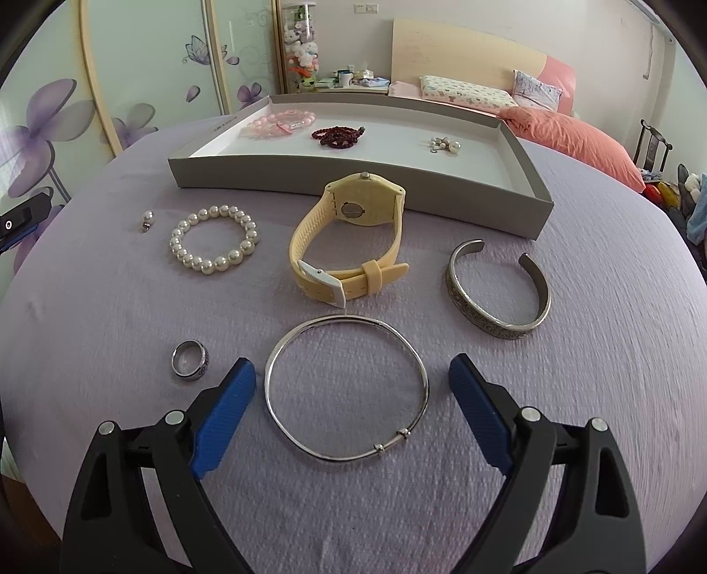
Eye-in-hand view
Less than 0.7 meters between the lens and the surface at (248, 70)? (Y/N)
N.
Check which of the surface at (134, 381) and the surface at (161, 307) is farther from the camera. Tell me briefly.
The surface at (161, 307) is more distant.
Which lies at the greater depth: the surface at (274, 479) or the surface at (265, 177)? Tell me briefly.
The surface at (265, 177), it's more distant.
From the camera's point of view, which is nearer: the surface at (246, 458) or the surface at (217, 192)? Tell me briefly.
The surface at (246, 458), it seems.
